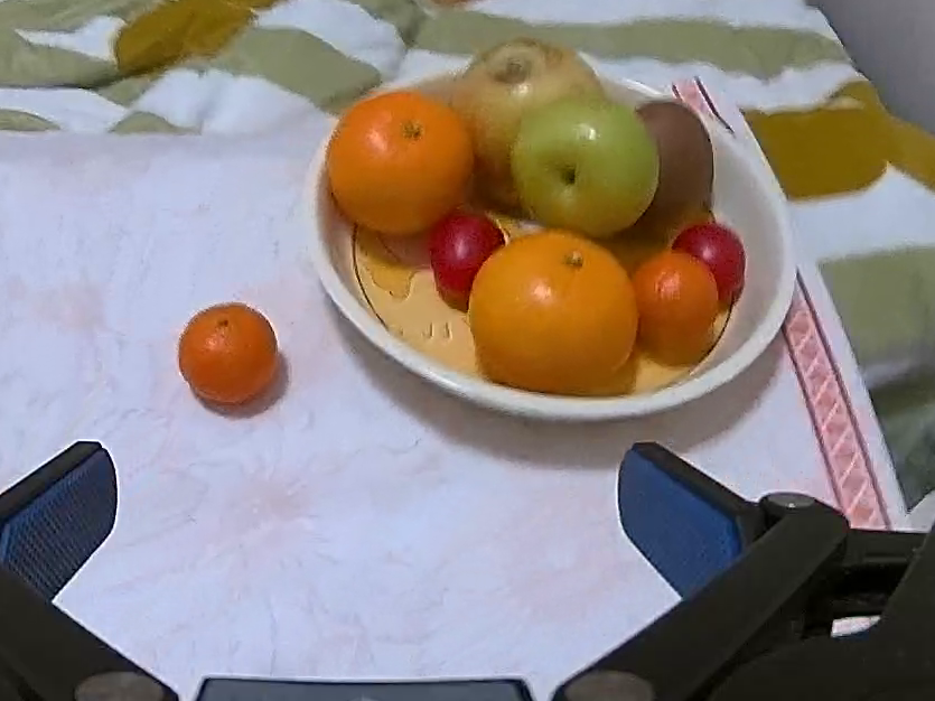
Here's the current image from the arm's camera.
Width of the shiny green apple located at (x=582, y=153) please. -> 53 millimetres
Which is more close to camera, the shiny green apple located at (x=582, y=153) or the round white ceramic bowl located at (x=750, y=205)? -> the shiny green apple
